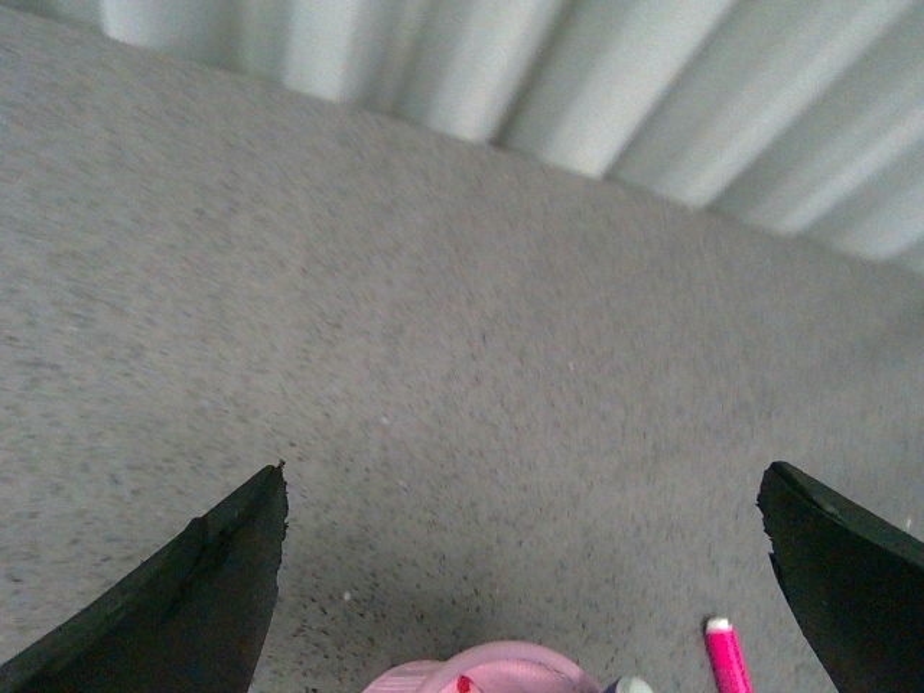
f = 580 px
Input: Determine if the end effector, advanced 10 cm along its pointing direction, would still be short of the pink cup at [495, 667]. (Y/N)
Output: N
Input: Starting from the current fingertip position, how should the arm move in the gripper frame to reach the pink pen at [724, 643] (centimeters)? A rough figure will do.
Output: right by 14 cm, then down by 23 cm, then forward by 12 cm
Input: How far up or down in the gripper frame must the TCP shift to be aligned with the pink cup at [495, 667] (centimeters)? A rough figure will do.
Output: down by 13 cm
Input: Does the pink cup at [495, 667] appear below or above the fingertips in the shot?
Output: below
